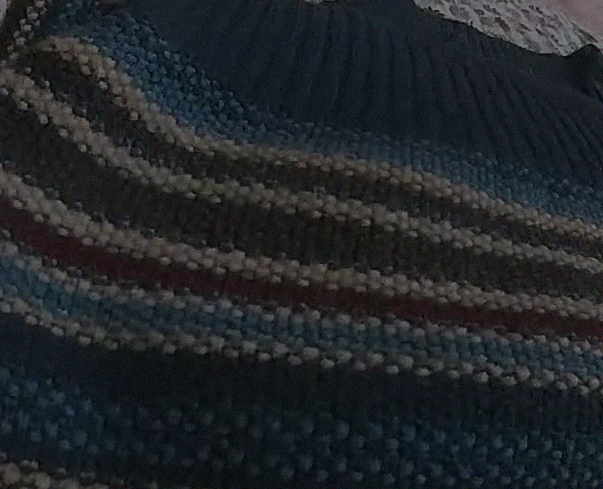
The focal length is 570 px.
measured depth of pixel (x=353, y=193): 16.1 cm
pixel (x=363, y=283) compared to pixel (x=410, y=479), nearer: pixel (x=410, y=479)
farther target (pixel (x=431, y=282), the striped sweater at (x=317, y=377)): pixel (x=431, y=282)
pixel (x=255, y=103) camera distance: 17.6 cm
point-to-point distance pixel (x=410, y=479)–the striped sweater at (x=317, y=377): 2.9 cm
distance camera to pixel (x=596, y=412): 12.7 cm
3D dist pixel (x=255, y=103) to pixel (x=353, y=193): 4.3 cm
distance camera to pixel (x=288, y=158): 16.5 cm
